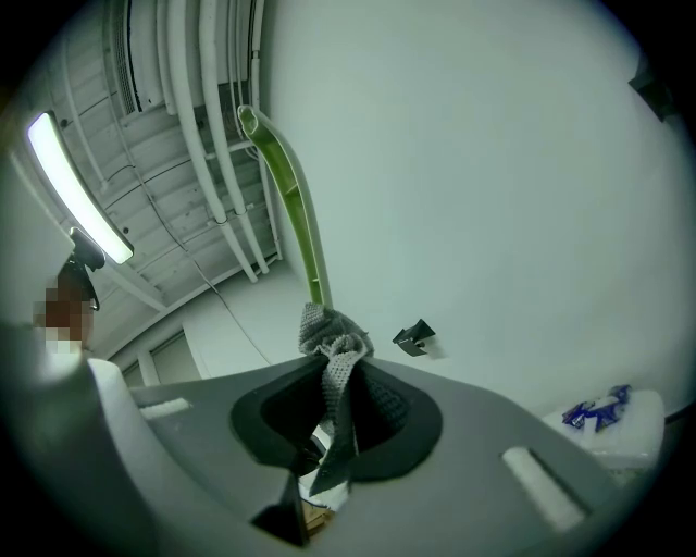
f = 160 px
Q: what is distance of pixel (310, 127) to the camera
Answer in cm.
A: 58.4 cm
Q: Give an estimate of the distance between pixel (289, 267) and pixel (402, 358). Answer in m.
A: 1.646 m
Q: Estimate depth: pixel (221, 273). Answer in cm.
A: 168.8 cm
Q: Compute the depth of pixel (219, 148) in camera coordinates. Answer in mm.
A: 713 mm
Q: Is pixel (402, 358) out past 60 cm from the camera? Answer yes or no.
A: yes
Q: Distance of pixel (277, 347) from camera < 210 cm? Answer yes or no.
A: yes
